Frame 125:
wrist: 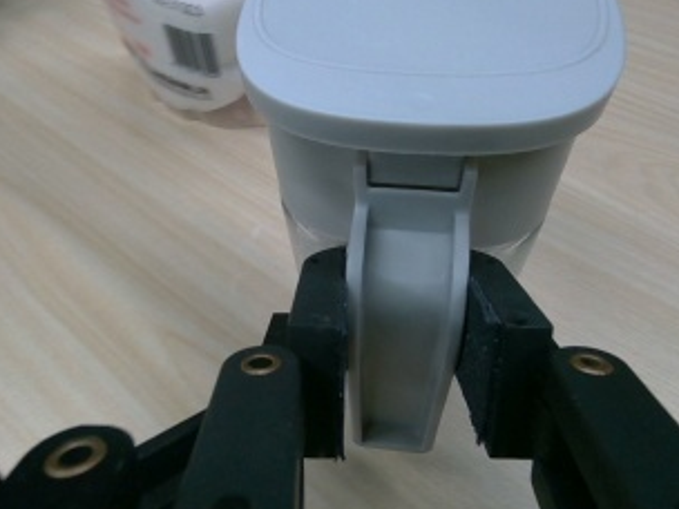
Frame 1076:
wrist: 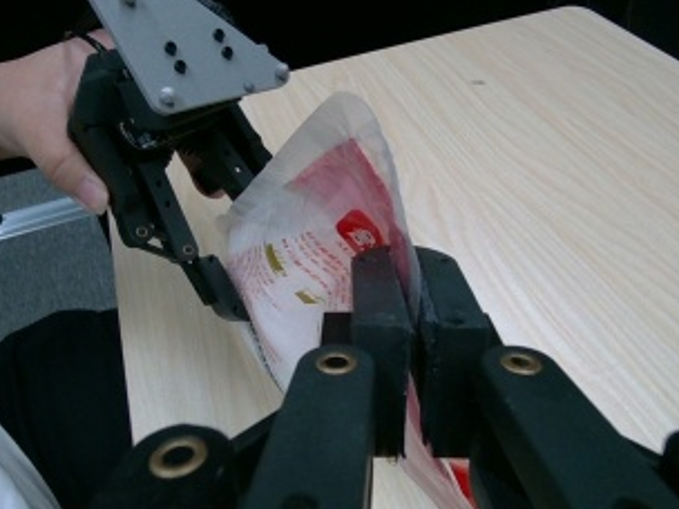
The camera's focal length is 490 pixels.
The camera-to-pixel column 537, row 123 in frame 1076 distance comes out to 45.1 cm.
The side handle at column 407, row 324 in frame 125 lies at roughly 9.0 cm from the camera.
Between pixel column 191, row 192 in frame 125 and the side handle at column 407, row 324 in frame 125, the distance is 16.7 cm.
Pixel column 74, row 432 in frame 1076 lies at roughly 38.1 cm from the camera.
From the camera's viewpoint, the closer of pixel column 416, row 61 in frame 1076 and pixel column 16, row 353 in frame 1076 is pixel column 16, row 353 in frame 1076.
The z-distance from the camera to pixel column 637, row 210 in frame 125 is 20.8 cm.
